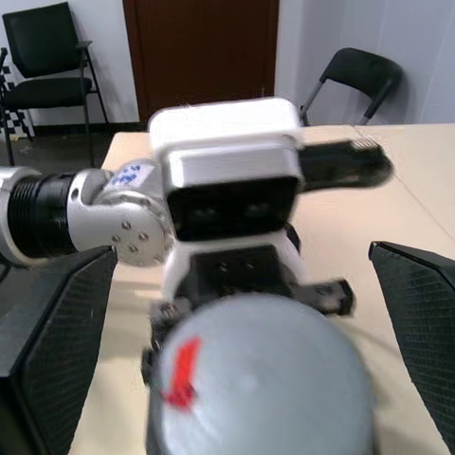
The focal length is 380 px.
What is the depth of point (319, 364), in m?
0.083
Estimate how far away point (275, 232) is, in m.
0.149
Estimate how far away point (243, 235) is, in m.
0.146
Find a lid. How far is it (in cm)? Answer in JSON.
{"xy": [260, 380], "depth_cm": 7.7}
